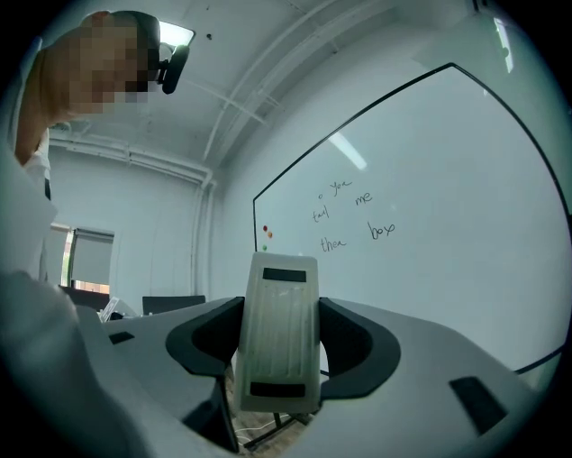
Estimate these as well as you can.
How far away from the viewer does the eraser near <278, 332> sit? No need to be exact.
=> around 9 centimetres
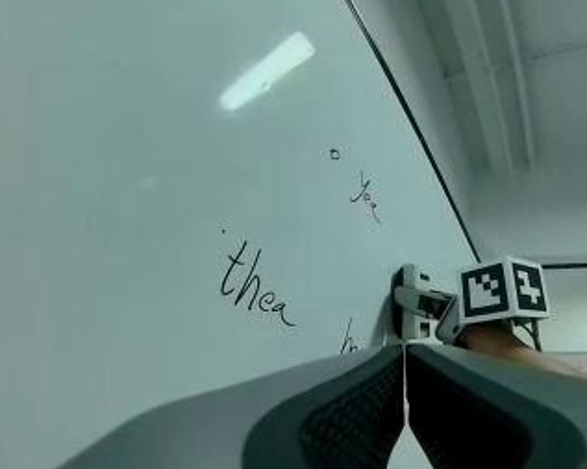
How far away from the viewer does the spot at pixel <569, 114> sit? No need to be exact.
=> around 146 centimetres
